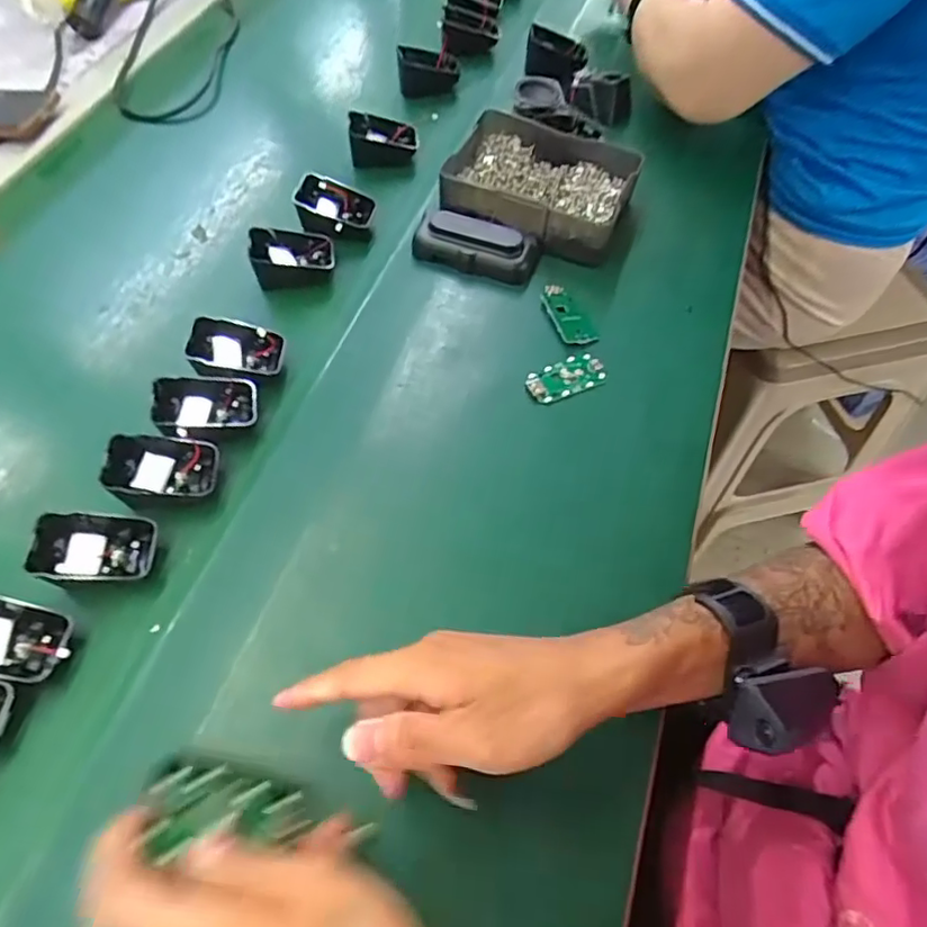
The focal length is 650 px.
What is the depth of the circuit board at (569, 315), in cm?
53.5
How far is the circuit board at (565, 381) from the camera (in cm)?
50.5
